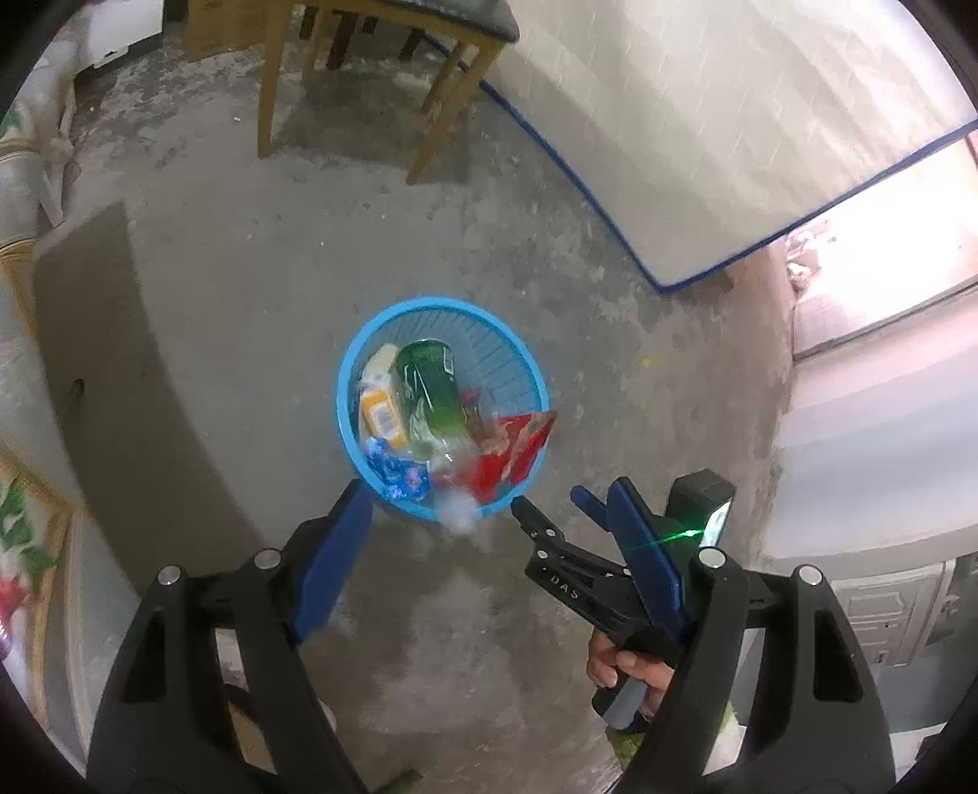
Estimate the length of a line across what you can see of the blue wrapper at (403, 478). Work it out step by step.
True span ≈ 6.4 cm
Opposite edges: (386, 440), (414, 500)
Span in the image = sqrt((414 - 386)^2 + (500 - 440)^2) = 66 px
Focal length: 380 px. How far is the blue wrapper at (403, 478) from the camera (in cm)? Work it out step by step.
Depth = focal length * true span / span in the image = 380 * 6.4 / 66 = 36.8 cm
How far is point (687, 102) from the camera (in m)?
0.659
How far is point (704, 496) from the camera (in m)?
0.198
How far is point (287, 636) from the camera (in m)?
0.055
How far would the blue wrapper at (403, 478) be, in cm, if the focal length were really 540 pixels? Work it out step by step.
Depth = focal length * true span / span in the image = 540 * 6.4 / 66 = 52.4 cm
